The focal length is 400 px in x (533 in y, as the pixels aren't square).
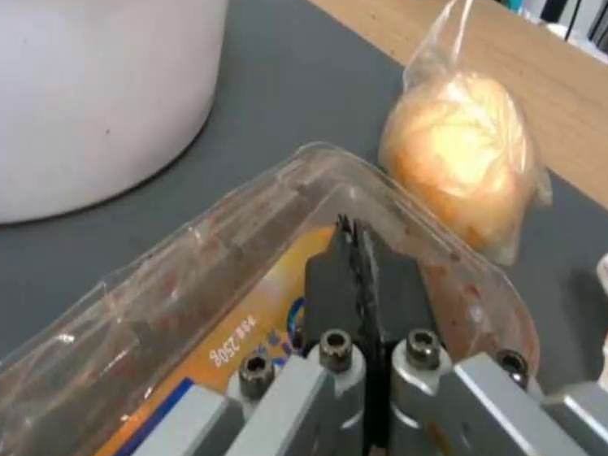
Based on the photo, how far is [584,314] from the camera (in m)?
0.188

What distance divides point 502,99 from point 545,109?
0.188m

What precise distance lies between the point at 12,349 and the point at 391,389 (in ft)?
0.425

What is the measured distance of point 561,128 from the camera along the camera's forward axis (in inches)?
12.34

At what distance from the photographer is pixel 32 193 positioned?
16.0 centimetres

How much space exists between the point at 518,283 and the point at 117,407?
0.594ft

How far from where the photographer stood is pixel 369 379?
100 millimetres

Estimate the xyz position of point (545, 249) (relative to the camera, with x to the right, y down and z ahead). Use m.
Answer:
(0.133, 0.009, 0.212)

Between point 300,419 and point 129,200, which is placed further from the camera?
point 129,200

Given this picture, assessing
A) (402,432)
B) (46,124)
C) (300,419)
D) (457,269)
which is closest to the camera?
(300,419)

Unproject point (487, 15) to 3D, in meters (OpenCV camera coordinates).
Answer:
(0.206, -0.179, 0.441)

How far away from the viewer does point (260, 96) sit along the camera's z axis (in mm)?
256

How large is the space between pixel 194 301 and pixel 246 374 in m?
0.069

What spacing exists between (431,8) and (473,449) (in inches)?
16.60

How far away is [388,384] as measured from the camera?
98 mm

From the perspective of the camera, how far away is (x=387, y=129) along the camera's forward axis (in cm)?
20.4

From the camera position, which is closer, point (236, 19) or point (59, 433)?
point (59, 433)

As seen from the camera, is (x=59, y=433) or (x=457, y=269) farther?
(x=457, y=269)

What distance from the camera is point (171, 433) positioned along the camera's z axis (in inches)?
2.79

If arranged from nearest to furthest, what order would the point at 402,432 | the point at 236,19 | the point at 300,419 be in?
the point at 300,419 → the point at 402,432 → the point at 236,19

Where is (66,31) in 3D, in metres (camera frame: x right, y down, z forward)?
(-0.078, -0.048, 0.133)

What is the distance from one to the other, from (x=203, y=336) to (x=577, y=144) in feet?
1.003

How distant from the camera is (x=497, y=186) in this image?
17.8cm
